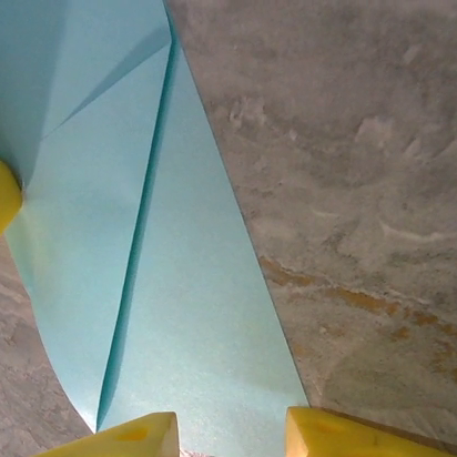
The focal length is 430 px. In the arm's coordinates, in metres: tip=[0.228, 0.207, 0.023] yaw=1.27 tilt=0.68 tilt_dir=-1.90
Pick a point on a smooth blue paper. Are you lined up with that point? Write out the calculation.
Smooth blue paper: pixel (129, 237)
Where the gripper would land if it went straight down: (261, 402)
Gap right in the image ~ -0.039 m
Gap up in the image ~ 0.033 m
Image right, in the arm's axes = (cos(yaw), sin(yaw)) = (cos(1.27), sin(1.27)) = (0.296, 0.955)
Image up, in the arm's axes = (-sin(yaw), cos(yaw)) = (-0.955, 0.296)
Move = gap right * image right + gap up * image up = -0.039 * (0.296, 0.955) + 0.033 * (-0.955, 0.296) = (-0.043, -0.027) m
Goal = tip + move = (0.228, 0.207) + (-0.043, -0.027) = (0.185, 0.180) m
Distance to move = sqrt((-0.043)**2 + (-0.027)**2) = 0.051 m
Lined up (within 0.02 m)? 0.051 >= 0.02, so no
